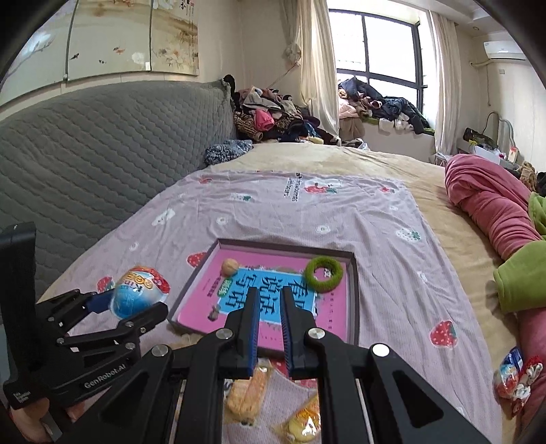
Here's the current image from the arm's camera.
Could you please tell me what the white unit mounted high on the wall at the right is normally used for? It is an air conditioner, normally used to cool the room.
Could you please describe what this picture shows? A black gripper holds a small colourful package over a bed with a patterned sheet, where a shallow tray and some wrapped items lie, with piles of clothes and a bright window behind.
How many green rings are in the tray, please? There is one green ring in the tray.
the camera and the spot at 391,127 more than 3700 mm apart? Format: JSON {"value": false}
